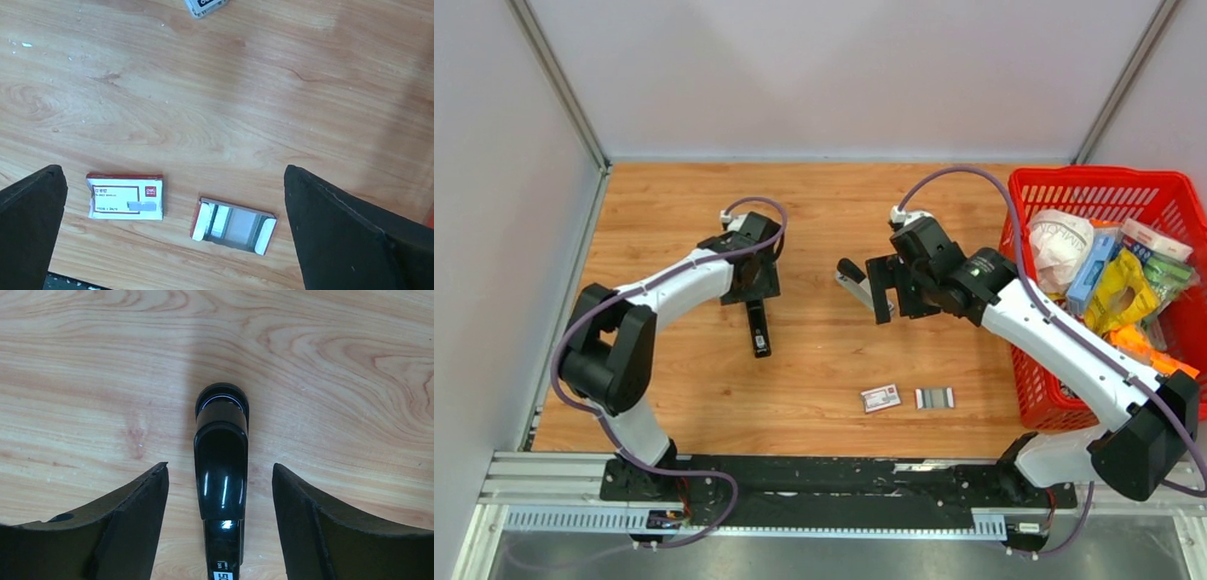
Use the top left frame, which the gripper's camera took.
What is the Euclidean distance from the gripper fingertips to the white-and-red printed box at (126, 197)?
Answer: My estimate: 0.189 metres.
